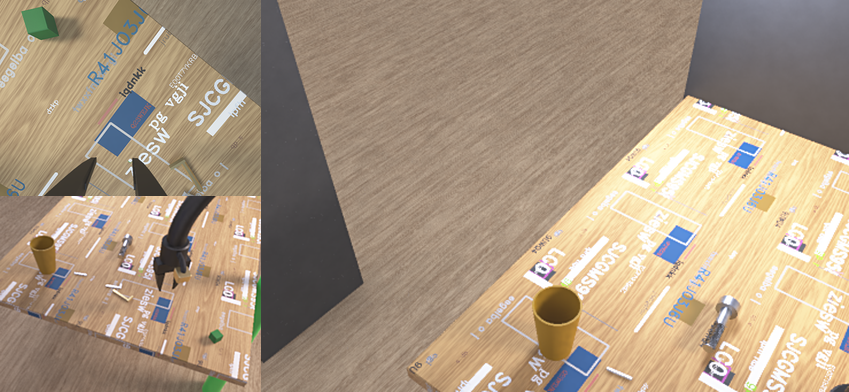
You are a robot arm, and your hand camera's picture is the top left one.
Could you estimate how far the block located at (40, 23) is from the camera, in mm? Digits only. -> 158
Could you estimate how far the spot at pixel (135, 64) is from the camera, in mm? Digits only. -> 192
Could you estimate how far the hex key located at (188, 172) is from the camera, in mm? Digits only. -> 205
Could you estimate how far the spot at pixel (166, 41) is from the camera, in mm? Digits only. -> 189
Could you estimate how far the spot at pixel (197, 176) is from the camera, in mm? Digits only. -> 215
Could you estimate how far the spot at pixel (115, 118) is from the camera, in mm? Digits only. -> 200
